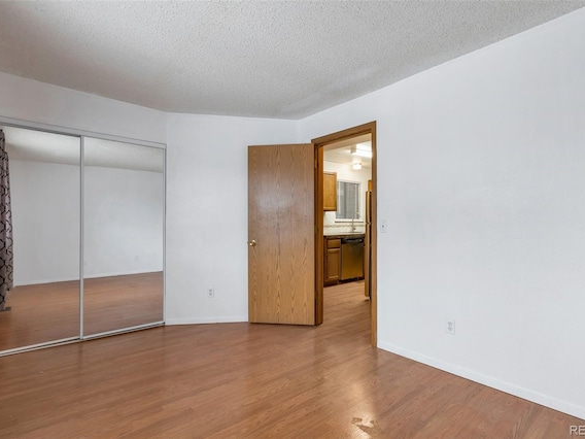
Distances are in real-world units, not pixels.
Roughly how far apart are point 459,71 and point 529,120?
69 cm

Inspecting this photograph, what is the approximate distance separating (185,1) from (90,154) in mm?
2192

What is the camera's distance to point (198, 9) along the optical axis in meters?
1.94

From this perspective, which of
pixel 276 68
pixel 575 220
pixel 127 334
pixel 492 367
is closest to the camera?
pixel 575 220

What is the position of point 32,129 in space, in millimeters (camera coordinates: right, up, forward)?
(-2421, 842, 3082)

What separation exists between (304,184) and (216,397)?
7.68ft

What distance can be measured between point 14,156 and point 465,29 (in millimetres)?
3895

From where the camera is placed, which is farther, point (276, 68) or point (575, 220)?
point (276, 68)

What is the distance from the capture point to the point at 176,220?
3.84 metres

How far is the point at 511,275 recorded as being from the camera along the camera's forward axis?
213cm

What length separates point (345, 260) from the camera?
609 centimetres

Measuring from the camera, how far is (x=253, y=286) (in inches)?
151

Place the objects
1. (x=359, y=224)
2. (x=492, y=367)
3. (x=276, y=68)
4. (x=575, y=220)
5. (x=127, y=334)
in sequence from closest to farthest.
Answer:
(x=575, y=220) → (x=492, y=367) → (x=276, y=68) → (x=127, y=334) → (x=359, y=224)

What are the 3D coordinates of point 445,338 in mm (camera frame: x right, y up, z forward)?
(1235, -958, 2503)

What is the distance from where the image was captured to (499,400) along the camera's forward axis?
2045mm

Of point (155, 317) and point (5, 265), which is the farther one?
point (155, 317)

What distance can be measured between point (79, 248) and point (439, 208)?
3.48 metres

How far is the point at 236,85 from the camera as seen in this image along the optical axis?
3046mm

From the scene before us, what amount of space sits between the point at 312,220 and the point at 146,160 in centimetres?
204

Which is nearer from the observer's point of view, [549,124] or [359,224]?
[549,124]

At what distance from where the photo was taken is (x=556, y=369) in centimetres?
192

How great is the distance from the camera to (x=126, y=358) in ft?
9.36

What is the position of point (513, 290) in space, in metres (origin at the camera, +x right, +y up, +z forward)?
(1.53, -0.49, 2.12)
